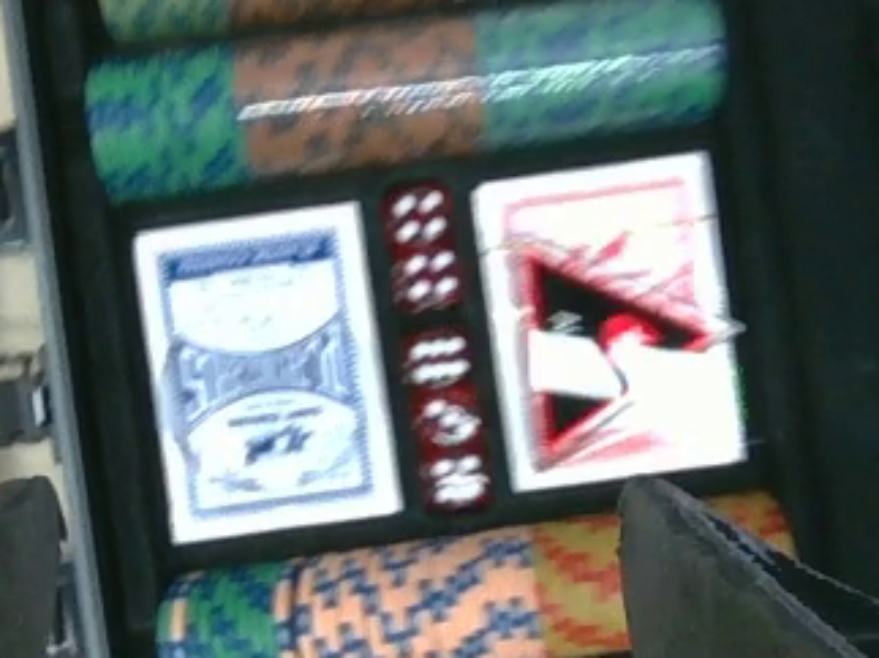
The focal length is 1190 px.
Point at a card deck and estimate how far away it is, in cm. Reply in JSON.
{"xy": [254, 286], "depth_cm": 34.4}
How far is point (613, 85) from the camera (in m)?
0.331
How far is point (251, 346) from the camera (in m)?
0.343
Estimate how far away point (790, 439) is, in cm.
33.3
